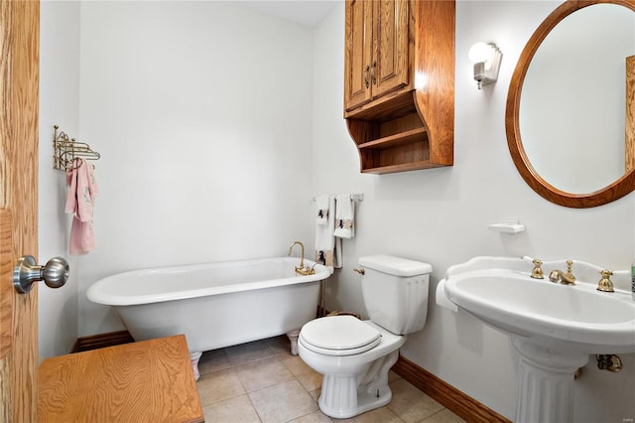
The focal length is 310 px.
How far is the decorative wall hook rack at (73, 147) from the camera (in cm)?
191.9
